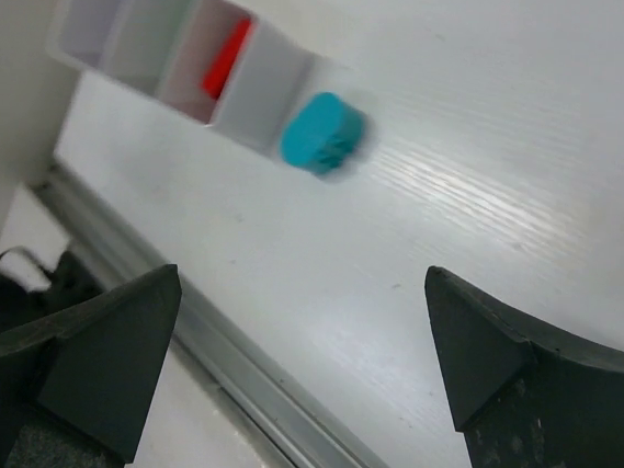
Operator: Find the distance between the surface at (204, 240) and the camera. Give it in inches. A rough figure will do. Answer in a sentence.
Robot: The surface at (204, 240) lies at roughly 17 inches from the camera.
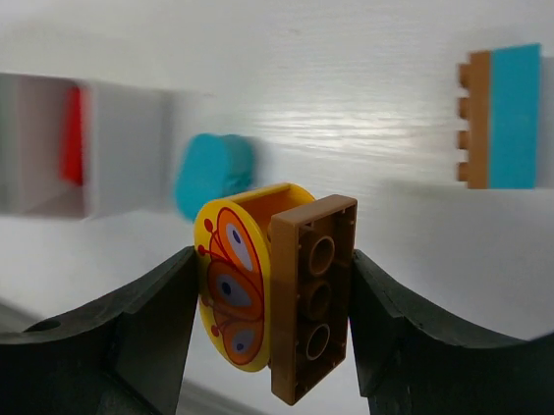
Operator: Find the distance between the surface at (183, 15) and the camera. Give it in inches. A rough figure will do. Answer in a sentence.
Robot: The surface at (183, 15) lies at roughly 11 inches from the camera.
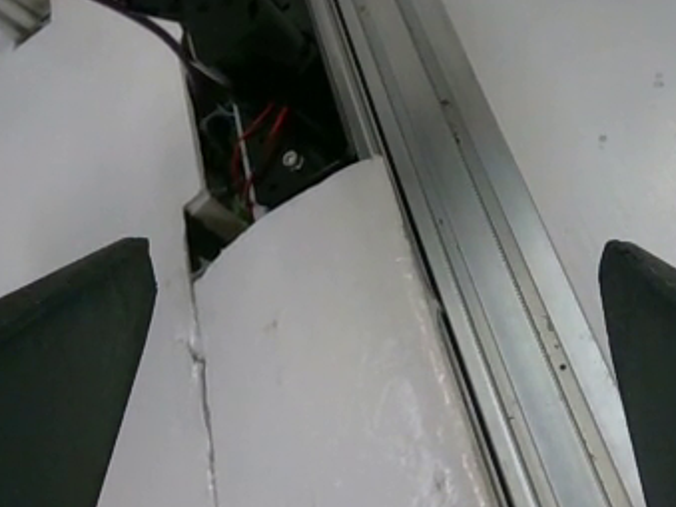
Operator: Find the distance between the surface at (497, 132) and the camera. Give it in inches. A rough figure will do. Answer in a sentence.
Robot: The surface at (497, 132) lies at roughly 16 inches from the camera.
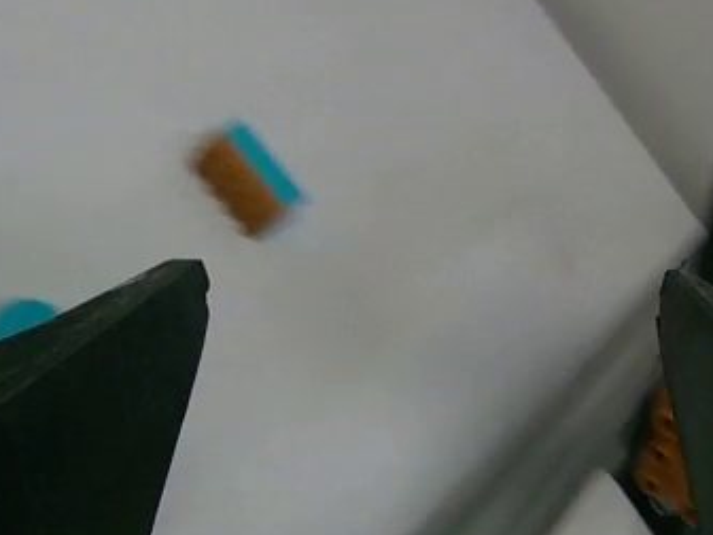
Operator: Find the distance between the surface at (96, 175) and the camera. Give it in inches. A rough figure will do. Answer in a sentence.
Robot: The surface at (96, 175) lies at roughly 19 inches from the camera.
